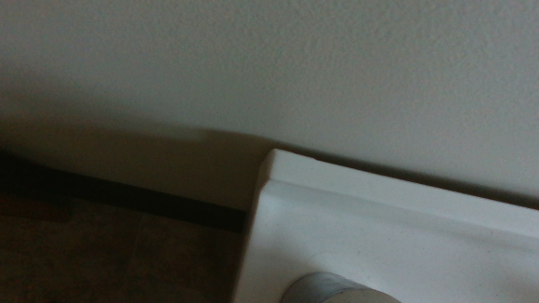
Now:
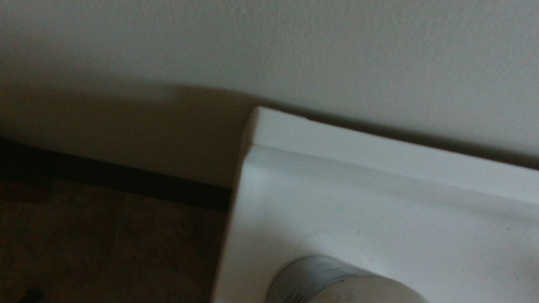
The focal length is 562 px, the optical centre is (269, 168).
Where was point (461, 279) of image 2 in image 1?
[447, 295]
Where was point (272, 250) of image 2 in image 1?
[284, 267]
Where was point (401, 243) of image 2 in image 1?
[395, 262]
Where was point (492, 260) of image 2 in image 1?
[475, 279]
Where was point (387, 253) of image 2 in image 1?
[383, 271]
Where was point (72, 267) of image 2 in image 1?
[90, 282]
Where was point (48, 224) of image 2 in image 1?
[68, 240]
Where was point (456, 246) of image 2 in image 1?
[443, 266]
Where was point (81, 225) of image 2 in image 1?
[99, 242]
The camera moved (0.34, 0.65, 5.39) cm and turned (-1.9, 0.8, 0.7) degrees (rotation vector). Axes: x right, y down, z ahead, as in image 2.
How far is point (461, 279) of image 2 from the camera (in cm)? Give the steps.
In image 1: (447, 295)
Lens distortion: small
With the camera's turn undone = (447, 295) rotated by (1.9, -0.8, -0.7) degrees = (439, 273)
Parallax in x = 439 - 461 = -22 px
Pixels from centre = 439 - 269 = 170 px
Depth = (focal length · move right - pixels from centre · move ahead) / parallax = (562 · 0.34 - 170 · 5.39) / (-22) = (191.08 - 916.3) / (-22) = -725.22 / (-22) = 33.0 cm
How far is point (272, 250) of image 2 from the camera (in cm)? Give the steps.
In image 1: (284, 267)
Lens distortion: small
With the camera's turn undone = (284, 267) rotated by (1.9, -0.8, -0.7) degrees = (277, 248)
Parallax in x = 277 - 272 = 5 px, too small to triangulate
Estimated depth ≈ 31.1 cm
